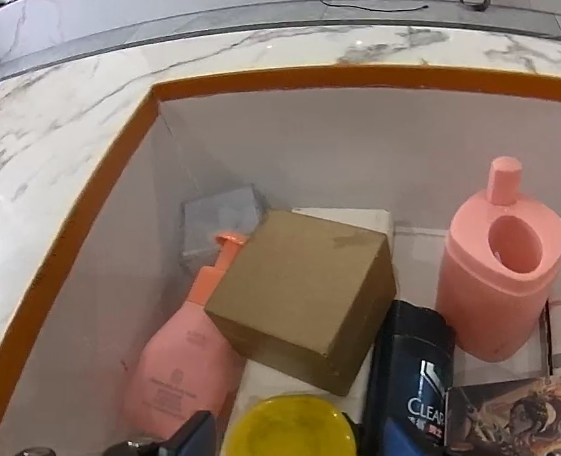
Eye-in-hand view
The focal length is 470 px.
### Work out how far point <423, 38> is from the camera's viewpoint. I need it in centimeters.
46.4 cm

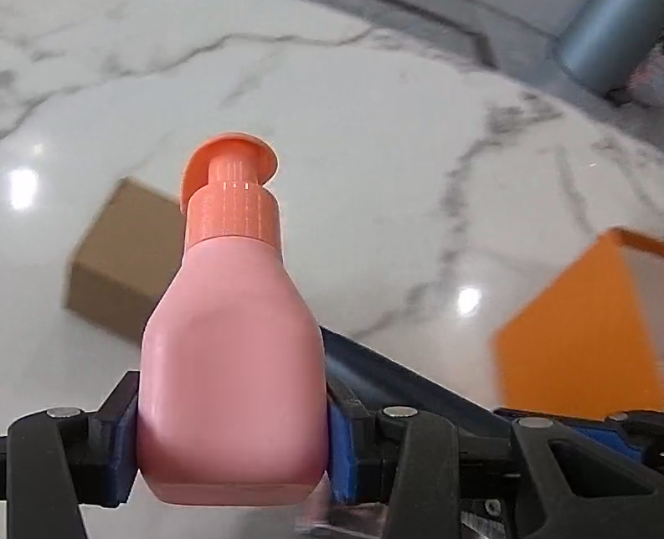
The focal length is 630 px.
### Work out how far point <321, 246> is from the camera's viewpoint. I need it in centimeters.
37.8 cm

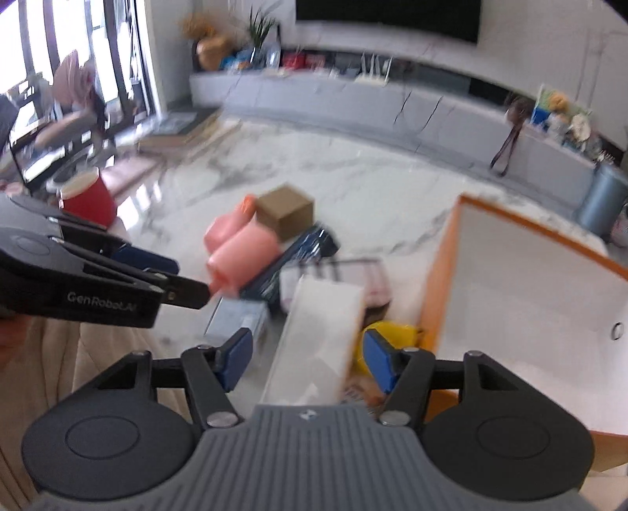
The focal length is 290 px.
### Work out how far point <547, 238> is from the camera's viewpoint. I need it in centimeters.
24.6 cm

